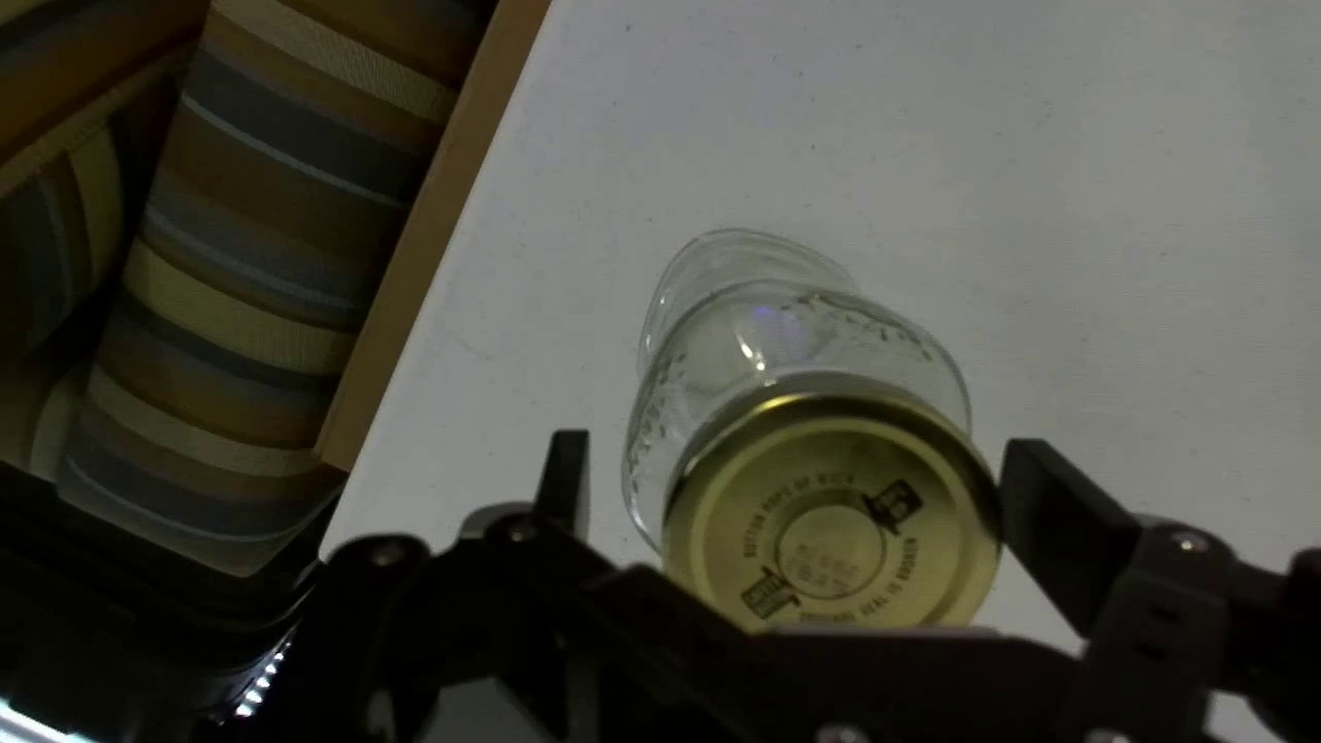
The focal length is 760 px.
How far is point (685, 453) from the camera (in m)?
0.15
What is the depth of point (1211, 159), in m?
0.29
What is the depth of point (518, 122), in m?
0.29
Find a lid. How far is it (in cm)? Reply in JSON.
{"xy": [832, 517], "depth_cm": 14.2}
